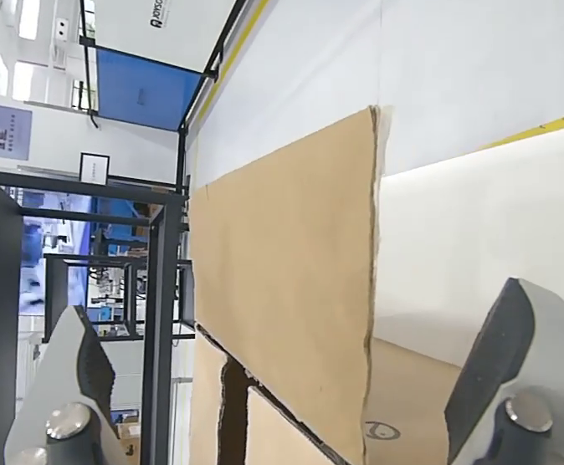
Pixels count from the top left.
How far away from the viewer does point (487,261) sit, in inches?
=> 10 in
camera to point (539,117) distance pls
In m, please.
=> 0.74 m
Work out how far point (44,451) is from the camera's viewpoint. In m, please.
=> 0.08 m
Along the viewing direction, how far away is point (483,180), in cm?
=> 27 cm
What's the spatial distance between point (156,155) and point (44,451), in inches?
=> 143 in
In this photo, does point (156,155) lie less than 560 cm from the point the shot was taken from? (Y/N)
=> Y
